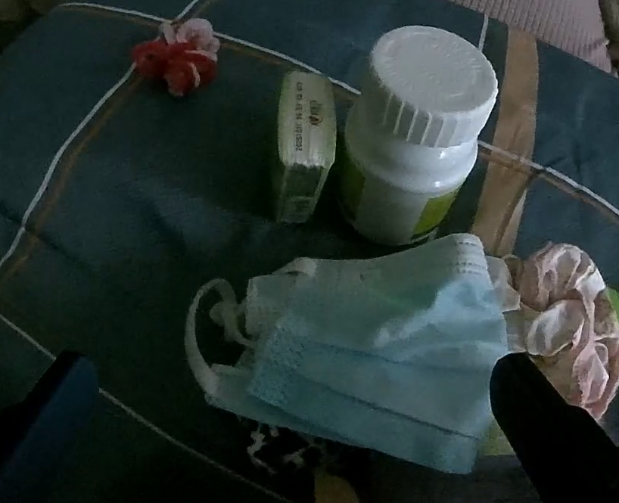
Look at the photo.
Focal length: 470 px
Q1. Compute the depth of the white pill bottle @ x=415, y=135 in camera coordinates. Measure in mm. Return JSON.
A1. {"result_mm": 154}

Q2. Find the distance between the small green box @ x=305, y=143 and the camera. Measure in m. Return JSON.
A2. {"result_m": 0.177}

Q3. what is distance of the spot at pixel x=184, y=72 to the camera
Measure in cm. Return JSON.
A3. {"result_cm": 23.1}

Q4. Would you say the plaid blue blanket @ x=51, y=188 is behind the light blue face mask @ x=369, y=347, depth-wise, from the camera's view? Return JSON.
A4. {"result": true}

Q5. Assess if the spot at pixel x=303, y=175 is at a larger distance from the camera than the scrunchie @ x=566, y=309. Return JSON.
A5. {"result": true}

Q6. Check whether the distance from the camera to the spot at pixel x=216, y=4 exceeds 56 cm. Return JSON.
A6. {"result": false}

